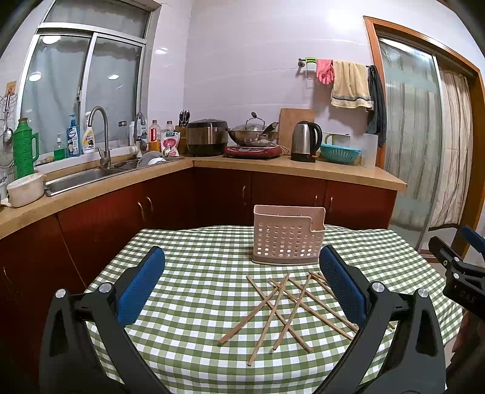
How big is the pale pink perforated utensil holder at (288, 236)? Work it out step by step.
Real size: about 15.7 cm
Opposite edges: (287, 265), (289, 206)
Apparent size = sqrt((289 - 287)^2 + (265 - 206)^2) = 59 px
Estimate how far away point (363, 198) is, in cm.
73.1
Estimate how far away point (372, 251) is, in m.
0.484
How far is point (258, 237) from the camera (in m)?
0.454
